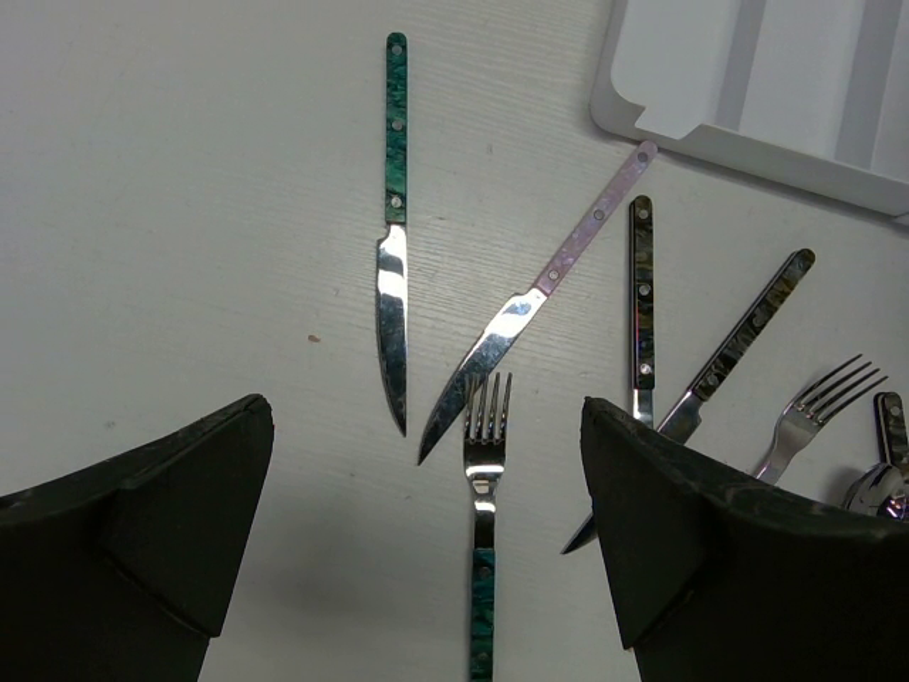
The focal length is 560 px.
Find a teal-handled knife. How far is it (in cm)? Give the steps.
Location: (392, 245)
Opposite edges: (392, 34), (392, 411)
Size in pixels = 411 - 34 = 377 px
Real size: about 22.1 cm
Depth = focal length * real size / size in pixels = 560 * 22.1 / 377 = 32.8 cm
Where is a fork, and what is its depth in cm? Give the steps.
Location: (810, 412)
Opposite edges: (763, 461), (867, 363)
Size in pixels = sqrt((867 - 763)^2 + (461 - 363)^2) = 143 px
Real size: about 8.9 cm
Depth = focal length * real size / size in pixels = 560 * 8.9 / 143 = 34.9 cm
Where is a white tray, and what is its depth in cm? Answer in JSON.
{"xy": [784, 91], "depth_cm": 34.6}
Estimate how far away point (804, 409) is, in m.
0.335
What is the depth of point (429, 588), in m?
0.311
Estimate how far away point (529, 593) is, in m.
0.315
